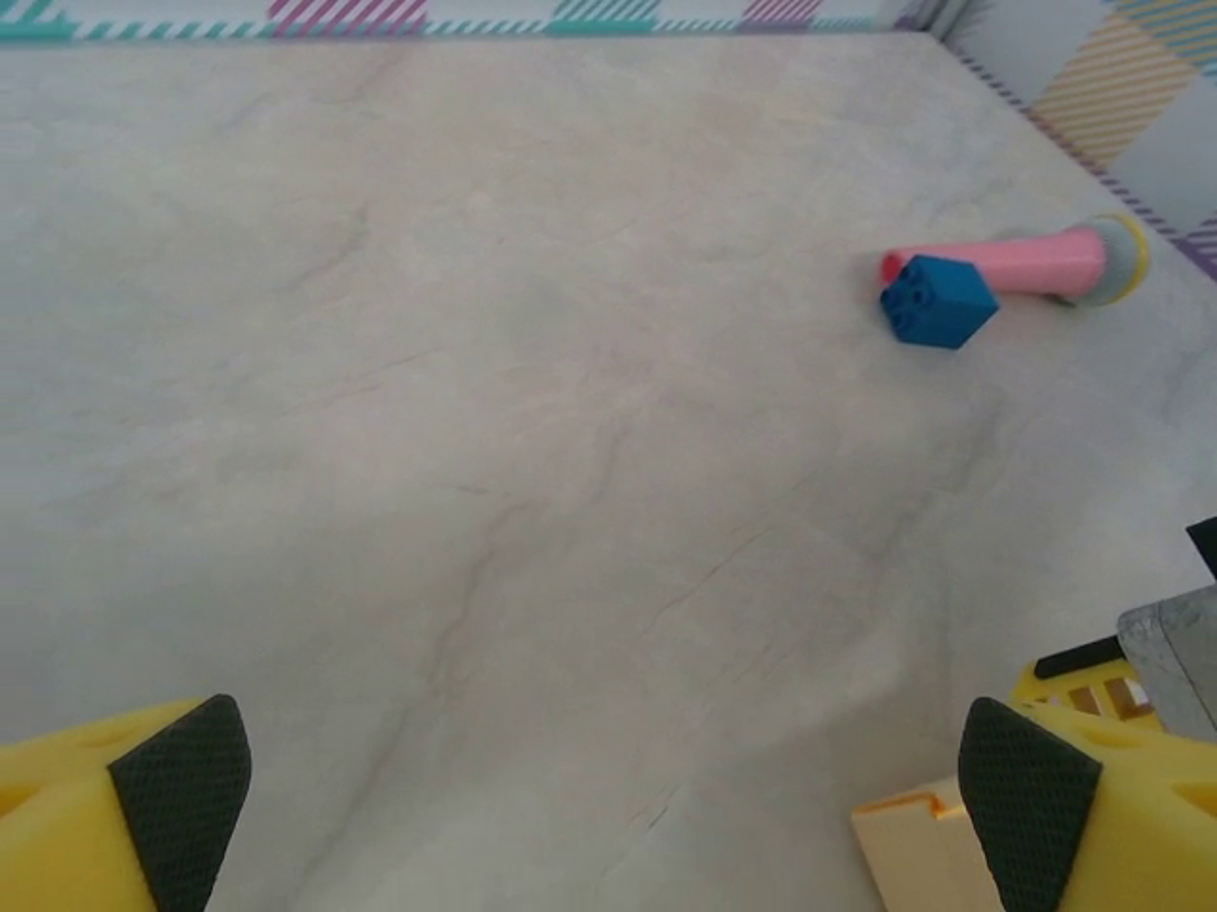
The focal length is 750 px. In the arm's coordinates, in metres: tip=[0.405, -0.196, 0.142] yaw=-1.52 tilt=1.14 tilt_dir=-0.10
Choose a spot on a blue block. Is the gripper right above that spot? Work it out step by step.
Blue block: pixel (936, 304)
Where the gripper would land: (451, 887)
Offset right in the picture: about 0.195 m
Offset up in the picture: about 0.244 m
Picture right, in the arm's axes = (cos(yaw), sin(yaw)) = (cos(-1.52), sin(-1.52)) = (0.051, -0.999)
Picture up, in the arm's axes = (-sin(yaw), cos(yaw)) = (0.999, 0.051)
Move = offset right * picture right + offset up * picture up = 0.195 * (0.051, -0.999) + 0.244 * (0.999, 0.051) = (0.254, -0.182) m
New position = tip + move = (0.405, -0.196) + (0.254, -0.182) = (0.659, -0.378) m
Length of the move = sqrt(0.254^2 + (-0.182)^2) = 0.312 m
Lined up (within 0.02 m)? 0.312 >= 0.02, so no
